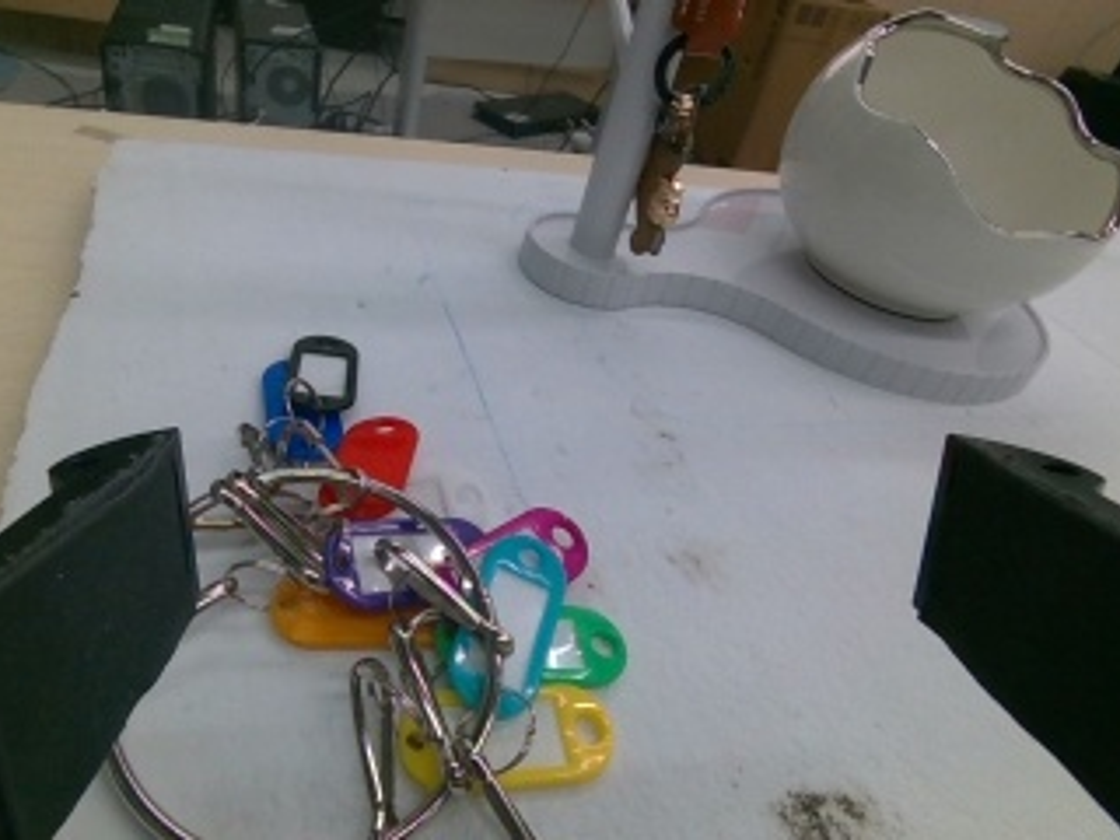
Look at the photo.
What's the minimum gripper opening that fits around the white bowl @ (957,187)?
roughly 5.0 in
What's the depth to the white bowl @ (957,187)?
roughly 10.9 in
